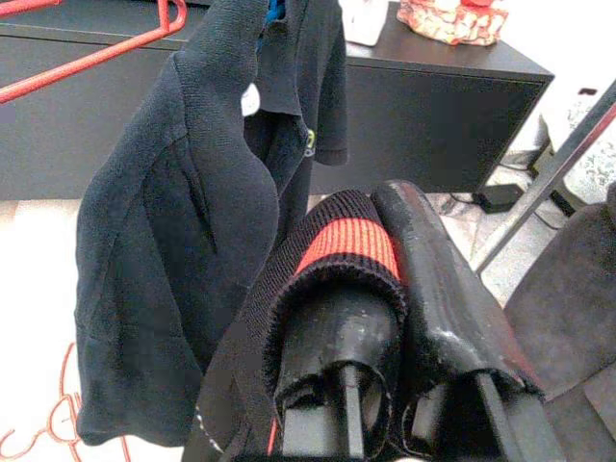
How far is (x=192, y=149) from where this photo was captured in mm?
204

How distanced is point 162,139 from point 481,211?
1.261m

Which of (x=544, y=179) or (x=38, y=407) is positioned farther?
(x=38, y=407)

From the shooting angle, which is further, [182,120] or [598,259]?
[598,259]

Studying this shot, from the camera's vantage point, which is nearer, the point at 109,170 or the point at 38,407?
the point at 109,170

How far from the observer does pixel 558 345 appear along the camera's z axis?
2.244 ft

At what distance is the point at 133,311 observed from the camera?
23.8 cm

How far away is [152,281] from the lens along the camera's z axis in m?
0.229

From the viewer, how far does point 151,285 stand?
0.756 ft

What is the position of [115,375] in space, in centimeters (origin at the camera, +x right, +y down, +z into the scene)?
(-13.3, 10.5, 26.8)

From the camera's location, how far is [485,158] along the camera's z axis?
35.61 inches

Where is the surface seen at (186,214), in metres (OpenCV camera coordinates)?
(-0.071, -0.006, 0.226)

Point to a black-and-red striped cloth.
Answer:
[342,253]

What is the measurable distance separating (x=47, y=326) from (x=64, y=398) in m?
0.160

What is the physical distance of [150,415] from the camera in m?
0.317

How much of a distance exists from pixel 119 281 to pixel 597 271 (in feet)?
2.285

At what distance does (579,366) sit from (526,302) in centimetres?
13.2

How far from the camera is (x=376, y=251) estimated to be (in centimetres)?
6.2
